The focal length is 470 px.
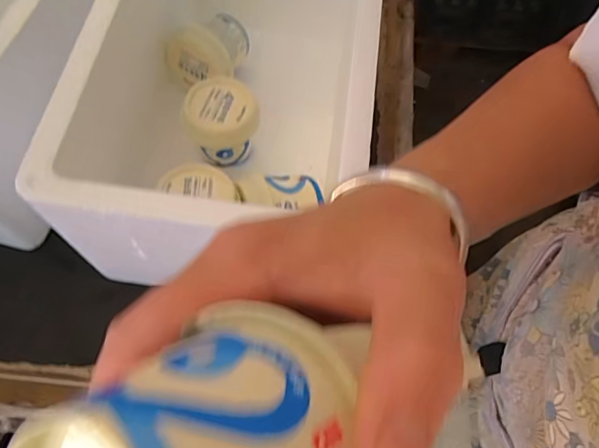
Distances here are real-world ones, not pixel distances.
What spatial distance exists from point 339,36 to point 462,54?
114.6 cm

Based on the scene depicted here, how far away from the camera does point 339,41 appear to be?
545 millimetres

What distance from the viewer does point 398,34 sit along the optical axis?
76.0cm

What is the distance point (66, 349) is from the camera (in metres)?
0.40

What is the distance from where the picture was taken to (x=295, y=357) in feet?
0.37

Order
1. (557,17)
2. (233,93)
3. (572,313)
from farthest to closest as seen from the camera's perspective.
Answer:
(557,17), (233,93), (572,313)

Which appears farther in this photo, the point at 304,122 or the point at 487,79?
the point at 487,79

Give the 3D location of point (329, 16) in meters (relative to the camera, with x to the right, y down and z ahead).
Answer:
(0.032, -0.228, 0.519)

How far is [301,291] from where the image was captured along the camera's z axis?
0.14 m

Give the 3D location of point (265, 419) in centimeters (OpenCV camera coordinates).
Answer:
(-0.7, 3.9, 9.3)

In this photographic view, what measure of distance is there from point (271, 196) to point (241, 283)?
0.26 meters

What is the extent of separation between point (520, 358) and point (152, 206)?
27.0cm

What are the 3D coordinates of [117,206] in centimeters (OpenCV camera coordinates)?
(-11.3, -1.1, 28.9)

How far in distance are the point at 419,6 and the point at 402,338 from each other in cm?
146.3

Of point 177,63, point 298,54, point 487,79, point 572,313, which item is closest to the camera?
point 572,313

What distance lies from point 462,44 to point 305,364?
62.86 inches

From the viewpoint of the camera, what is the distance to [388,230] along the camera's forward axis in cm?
14.7

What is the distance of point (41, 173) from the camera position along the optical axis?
29.7 centimetres

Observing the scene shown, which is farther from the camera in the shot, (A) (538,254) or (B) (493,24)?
(B) (493,24)

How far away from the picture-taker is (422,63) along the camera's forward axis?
1.56m

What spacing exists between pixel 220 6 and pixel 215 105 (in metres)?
0.17

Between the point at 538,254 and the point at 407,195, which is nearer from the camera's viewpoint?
the point at 407,195

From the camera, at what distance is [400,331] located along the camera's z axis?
109 mm
